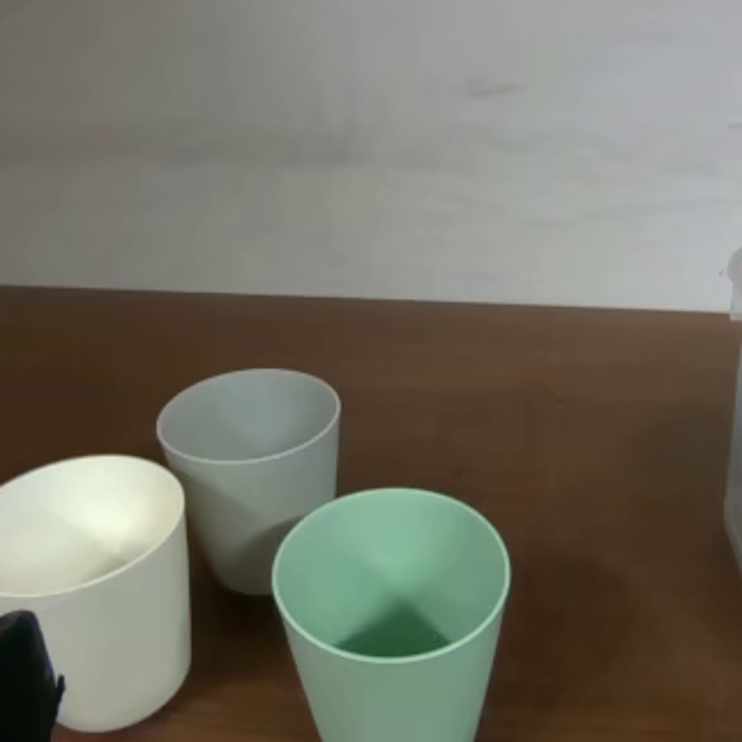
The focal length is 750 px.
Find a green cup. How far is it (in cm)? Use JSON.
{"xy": [392, 570], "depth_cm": 28.6}
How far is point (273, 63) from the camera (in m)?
0.571
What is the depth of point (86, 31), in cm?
57.9
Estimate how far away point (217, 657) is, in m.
0.311
